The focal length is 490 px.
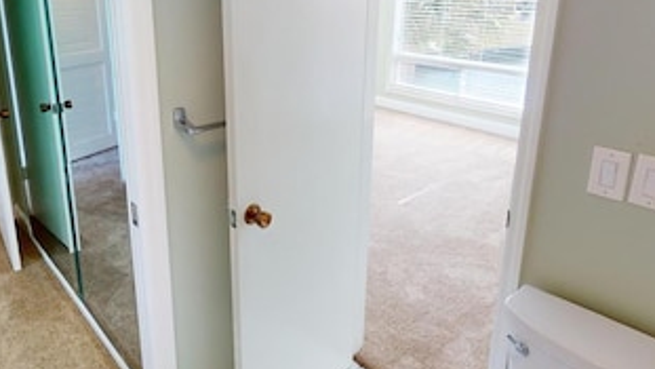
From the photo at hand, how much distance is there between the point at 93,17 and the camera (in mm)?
2050

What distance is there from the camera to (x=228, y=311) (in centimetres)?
175

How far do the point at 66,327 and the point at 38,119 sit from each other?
102 centimetres

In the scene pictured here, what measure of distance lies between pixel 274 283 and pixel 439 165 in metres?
3.03

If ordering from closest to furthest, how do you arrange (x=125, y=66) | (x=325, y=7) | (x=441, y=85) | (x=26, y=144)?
(x=125, y=66) < (x=325, y=7) < (x=26, y=144) < (x=441, y=85)

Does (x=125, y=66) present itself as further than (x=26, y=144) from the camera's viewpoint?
No

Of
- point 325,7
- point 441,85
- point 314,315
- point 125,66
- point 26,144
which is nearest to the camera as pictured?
point 125,66

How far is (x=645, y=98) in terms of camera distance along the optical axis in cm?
111

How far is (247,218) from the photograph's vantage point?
1.40m

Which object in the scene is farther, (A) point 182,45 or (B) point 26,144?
(B) point 26,144

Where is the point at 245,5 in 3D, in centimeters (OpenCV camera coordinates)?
(-22, -46, 119)

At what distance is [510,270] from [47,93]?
6.69ft

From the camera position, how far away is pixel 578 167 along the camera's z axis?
1.24 metres

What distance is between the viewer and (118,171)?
81.2 inches

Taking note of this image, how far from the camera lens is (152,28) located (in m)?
1.20

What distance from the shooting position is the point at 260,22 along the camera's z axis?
4.09 feet

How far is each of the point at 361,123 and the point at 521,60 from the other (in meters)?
3.79

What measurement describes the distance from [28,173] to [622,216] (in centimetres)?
290

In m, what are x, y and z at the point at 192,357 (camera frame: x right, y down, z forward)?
(-0.46, 0.56, 1.69)

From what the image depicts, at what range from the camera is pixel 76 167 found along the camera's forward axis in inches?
89.4

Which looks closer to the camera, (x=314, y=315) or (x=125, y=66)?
(x=125, y=66)

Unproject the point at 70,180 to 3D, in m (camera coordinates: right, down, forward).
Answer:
(-1.25, -0.03, 2.27)

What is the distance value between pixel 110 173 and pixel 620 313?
6.24ft
